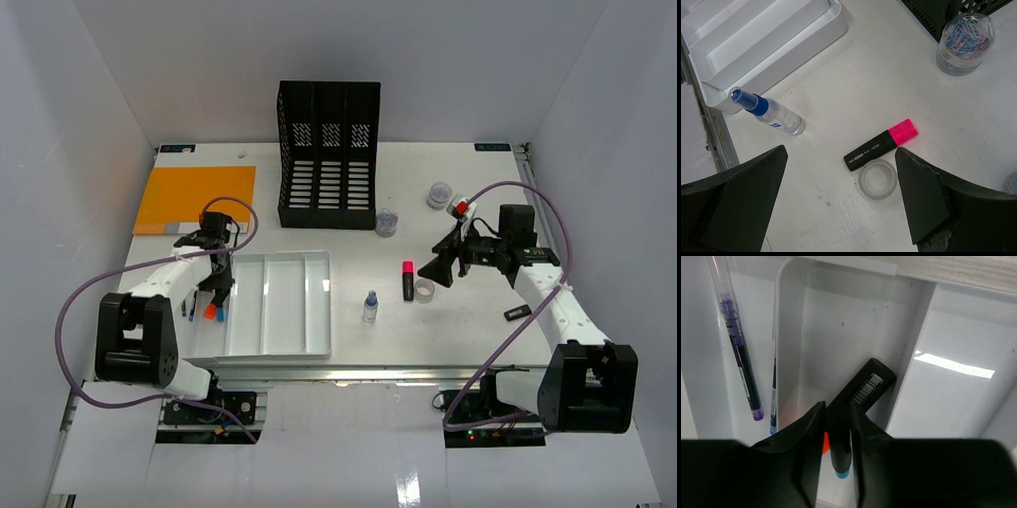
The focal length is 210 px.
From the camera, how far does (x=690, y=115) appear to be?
0.39 metres

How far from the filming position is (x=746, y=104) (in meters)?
0.22

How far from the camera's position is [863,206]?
0.28 m

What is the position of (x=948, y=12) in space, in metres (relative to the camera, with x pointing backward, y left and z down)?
(-0.246, -0.121, -0.141)

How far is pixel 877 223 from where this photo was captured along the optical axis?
26.6cm

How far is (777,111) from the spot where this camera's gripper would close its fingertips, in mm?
139

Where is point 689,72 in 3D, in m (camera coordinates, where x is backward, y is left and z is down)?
(-0.430, 0.339, -0.120)

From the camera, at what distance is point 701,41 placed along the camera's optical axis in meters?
0.39

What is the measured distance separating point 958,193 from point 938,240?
1.00 inches

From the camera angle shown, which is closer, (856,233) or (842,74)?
(856,233)

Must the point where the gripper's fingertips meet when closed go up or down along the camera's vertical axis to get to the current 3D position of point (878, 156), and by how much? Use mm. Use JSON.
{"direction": "down", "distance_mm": 21}

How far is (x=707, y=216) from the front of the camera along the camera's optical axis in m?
0.07

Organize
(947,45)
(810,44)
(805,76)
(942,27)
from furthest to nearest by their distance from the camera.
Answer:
(805,76), (810,44), (942,27), (947,45)

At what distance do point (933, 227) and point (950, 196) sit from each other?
22 mm

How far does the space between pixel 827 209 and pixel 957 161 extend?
0.606ft

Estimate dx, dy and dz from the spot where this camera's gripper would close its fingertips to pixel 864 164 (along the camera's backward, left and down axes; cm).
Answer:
(-13.3, -2.7, 3.3)

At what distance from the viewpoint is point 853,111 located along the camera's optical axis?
0.31 m

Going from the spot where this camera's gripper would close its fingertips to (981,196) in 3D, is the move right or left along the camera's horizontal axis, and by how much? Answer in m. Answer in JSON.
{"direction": "right", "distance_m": 0.048}

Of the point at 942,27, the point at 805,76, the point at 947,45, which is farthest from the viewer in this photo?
the point at 805,76

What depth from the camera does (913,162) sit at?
4.45 inches

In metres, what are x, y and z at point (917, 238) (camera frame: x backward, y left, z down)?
(-0.105, -0.035, 0.056)

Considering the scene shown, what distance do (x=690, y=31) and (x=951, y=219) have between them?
1.850ft

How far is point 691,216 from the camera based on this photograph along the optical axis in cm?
6.2

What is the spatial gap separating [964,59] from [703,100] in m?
0.46

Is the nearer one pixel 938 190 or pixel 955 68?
pixel 938 190

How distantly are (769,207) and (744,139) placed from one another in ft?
0.88

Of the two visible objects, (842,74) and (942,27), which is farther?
(842,74)
